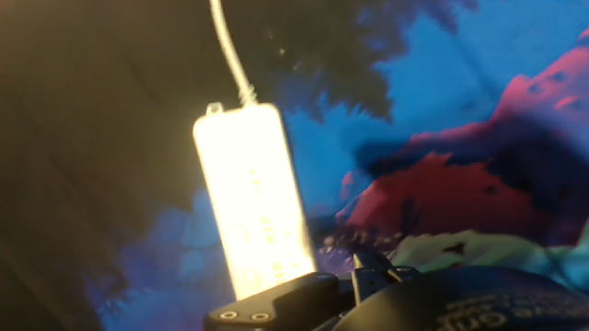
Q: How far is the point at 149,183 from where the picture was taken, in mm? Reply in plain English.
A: Approximately 375 mm.
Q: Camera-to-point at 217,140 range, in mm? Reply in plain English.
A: Somewhere near 338 mm.
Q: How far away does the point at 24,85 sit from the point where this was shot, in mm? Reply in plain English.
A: It's 366 mm away.
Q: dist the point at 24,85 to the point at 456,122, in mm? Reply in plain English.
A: 376 mm
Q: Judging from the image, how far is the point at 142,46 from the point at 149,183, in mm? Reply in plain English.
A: My estimate is 119 mm.
